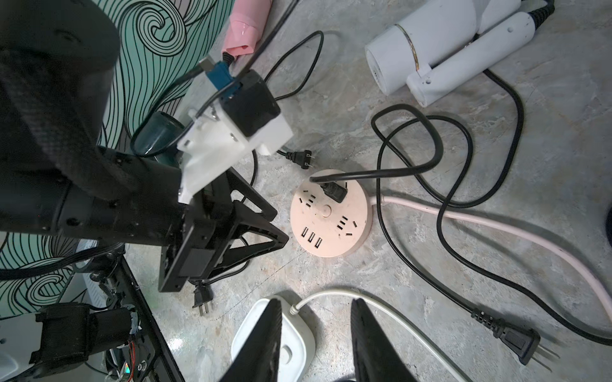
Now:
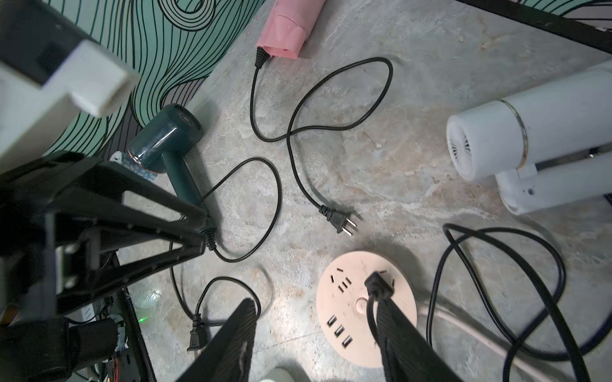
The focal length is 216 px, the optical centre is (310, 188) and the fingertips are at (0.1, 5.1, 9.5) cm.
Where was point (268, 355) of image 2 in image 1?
[262, 290]
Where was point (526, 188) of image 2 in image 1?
[424, 81]
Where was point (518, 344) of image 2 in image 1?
[447, 201]
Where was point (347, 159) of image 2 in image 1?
[304, 114]
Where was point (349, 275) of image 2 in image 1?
[312, 192]
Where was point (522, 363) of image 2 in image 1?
[452, 213]
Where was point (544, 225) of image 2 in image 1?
[452, 111]
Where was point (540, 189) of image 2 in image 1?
[434, 78]
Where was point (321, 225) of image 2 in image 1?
[291, 171]
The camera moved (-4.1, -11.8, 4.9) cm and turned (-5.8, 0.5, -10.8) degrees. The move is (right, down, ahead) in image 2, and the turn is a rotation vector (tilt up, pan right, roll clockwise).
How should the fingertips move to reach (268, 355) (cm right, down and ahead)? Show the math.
In image 1: (262, 290)
Lens distortion: small
With the camera's turn undone = (262, 290) rotated by (5.8, -0.5, 10.8) degrees = (246, 254)
Parallax in y = 254 − 355 = -101 px
Pixels from centre = 254 − 188 = 66 px
Depth = (focal length × move down − pixels from centre × move ahead) ÷ parallax = (216 × (-11.8) − 66 × 4.9) ÷ (-101) = (-2548.8 − 323.4) ÷ (-101) = -2872.2 ÷ (-101) = 28.4 cm
Right of the camera ≈ -5.6 cm
Down from the camera ≈ 20.6 cm
From the fingertips = (right, down, depth) − fingertips = (-5.6, 20.6, 28.4) − (0.1, 5.1, 9.5) = (-5.7, 15.5, 18.9) cm
Between the fingers? no
